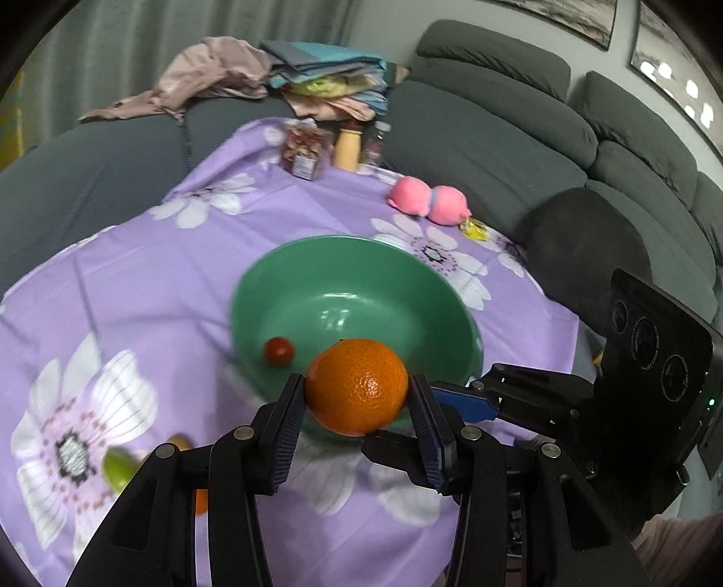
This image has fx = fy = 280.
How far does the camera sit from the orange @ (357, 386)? 4.0 in
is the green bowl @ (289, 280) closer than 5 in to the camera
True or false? false
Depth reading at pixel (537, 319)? 17.4 in
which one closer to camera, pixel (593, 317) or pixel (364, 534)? pixel (364, 534)
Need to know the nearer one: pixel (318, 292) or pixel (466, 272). pixel (318, 292)
